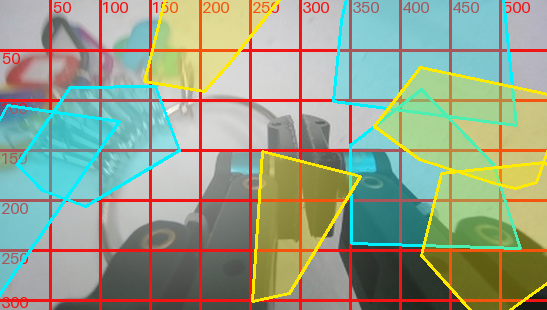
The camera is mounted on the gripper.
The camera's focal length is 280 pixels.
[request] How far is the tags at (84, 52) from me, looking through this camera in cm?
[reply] 15.6 cm
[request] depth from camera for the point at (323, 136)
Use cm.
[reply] 9.6 cm
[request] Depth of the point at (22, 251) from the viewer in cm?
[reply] 11.2 cm
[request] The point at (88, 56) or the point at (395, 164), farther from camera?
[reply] The point at (88, 56)
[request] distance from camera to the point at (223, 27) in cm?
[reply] 17.3 cm
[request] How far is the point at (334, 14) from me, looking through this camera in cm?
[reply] 17.9 cm
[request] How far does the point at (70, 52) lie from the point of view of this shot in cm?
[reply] 16.2 cm
